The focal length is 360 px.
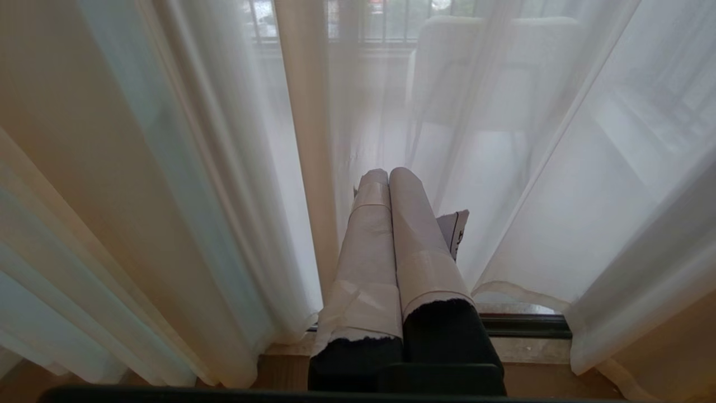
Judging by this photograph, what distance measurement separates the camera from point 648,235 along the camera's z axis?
0.72 meters

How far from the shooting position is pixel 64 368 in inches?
40.01

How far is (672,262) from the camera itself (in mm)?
680

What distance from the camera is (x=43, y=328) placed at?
3.136 feet

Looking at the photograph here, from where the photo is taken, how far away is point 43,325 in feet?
3.13

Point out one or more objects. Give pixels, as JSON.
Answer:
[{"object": "curtains", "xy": [532, 196]}, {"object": "stone threshold", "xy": [526, 350]}]

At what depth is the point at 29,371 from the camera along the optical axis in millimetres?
1041

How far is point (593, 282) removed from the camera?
2.842 feet
